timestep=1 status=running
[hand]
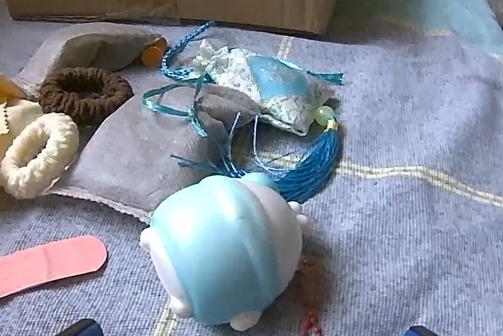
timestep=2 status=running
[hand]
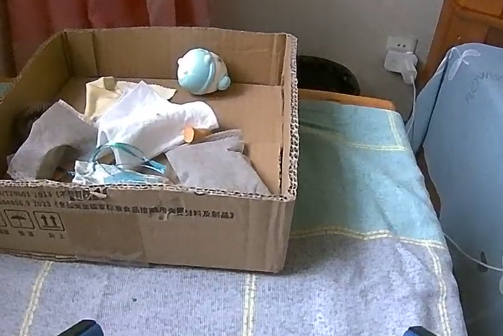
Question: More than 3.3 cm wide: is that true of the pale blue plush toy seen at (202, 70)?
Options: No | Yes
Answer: Yes

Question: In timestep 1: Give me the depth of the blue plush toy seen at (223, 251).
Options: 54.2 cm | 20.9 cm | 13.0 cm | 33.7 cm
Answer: 13.0 cm

